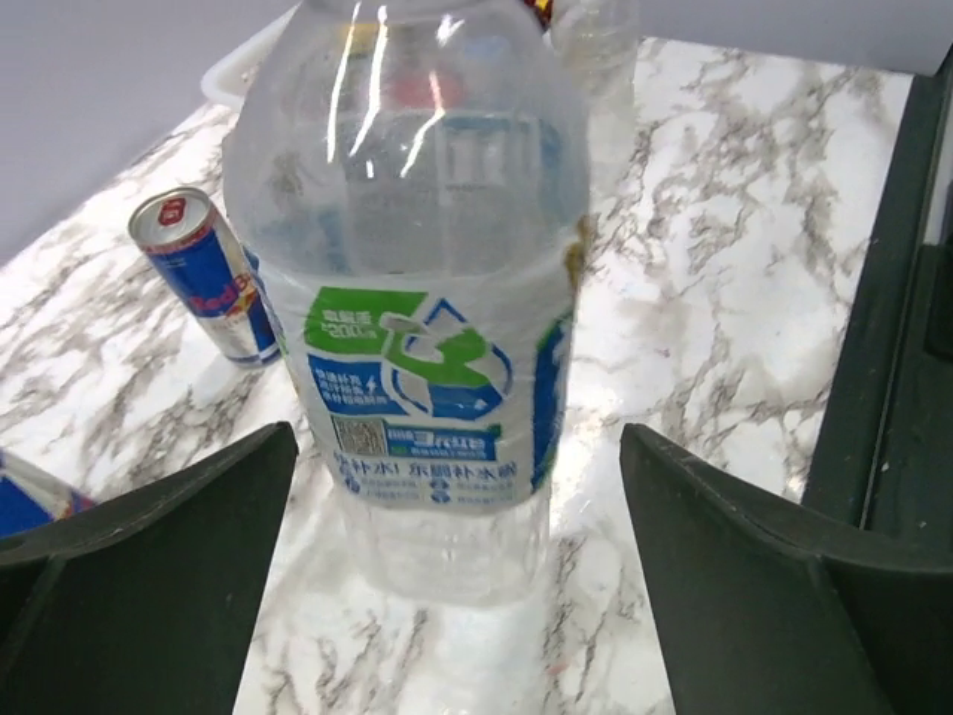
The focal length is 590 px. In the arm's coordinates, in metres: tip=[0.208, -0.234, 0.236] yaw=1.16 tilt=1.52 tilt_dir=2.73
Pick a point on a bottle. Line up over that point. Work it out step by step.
Bottle: at (593, 33)
Spot straight below the gripper: (519, 633)
Offset right in the image: about 0.079 m
Offset up in the image: about 0.349 m
Image right, in the arm's axes = (cos(yaw), sin(yaw)) = (cos(1.16), sin(1.16)) = (0.399, 0.917)
Image up, in the arm's axes = (-sin(yaw), cos(yaw)) = (-0.917, 0.399)
Move = offset right * image right + offset up * image up = 0.079 * (0.399, 0.917) + 0.349 * (-0.917, 0.399) = (-0.289, 0.212) m
Target = tip + move = (0.208, -0.234) + (-0.289, 0.212) = (-0.081, -0.022) m
Distance to move = sqrt((-0.289)^2 + 0.212^2) = 0.358 m
Lined up already (within 0.02 m)? 0.358 >= 0.02, so no
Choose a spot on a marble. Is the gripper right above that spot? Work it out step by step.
Marble: at (719, 286)
Spot straight below the gripper: (519, 633)
Offset right in the image: about 0.166 m
Offset up in the image: about 0.240 m
Image right, in the arm's axes = (cos(yaw), sin(yaw)) = (cos(1.16), sin(1.16)) = (0.399, 0.917)
Image up, in the arm's axes = (-sin(yaw), cos(yaw)) = (-0.917, 0.399)
Move = offset right * image right + offset up * image up = 0.166 * (0.399, 0.917) + 0.240 * (-0.917, 0.399) = (-0.154, 0.248) m
Target = tip + move = (0.208, -0.234) + (-0.154, 0.248) = (0.054, 0.014) m
Distance to move = sqrt((-0.154)^2 + 0.248^2) = 0.292 m
Lined up (within 0.02 m)? 0.292 >= 0.02, so no
